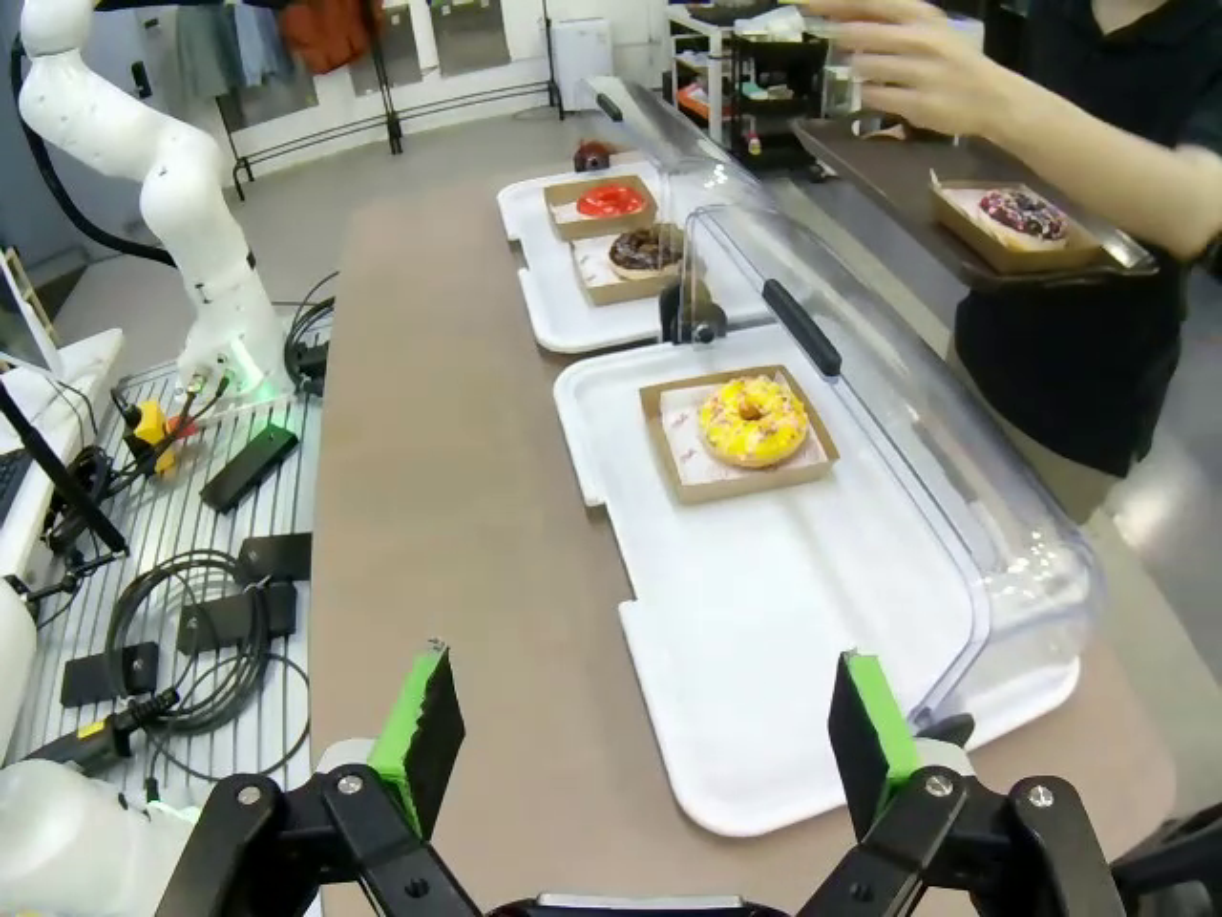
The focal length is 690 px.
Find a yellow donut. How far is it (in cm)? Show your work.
Position in the image: (753, 421)
Edges: (699, 422), (806, 422)
Apparent size = 806 - 699 = 107 px
Real size ~ 9.2 cm
Distance = focal length * real size / apparent size = 690 * 9.2 / 107 = 59.3 cm
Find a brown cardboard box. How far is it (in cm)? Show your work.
Position in the image: (766, 478)
Edges: (656, 448), (817, 416)
Apparent size = sqrt((817 - 656)**2 + (448 - 416)**2) = 164 px
Real size ~ 14.4 cm
Distance = focal length * real size / apparent size = 690 * 14.4 / 164 = 60.6 cm
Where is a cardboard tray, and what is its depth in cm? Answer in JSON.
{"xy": [1083, 249], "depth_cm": 49.6}
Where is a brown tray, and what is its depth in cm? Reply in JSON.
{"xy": [888, 170], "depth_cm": 64.6}
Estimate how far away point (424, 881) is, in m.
0.076
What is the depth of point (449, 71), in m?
3.638
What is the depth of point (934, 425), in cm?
33.6
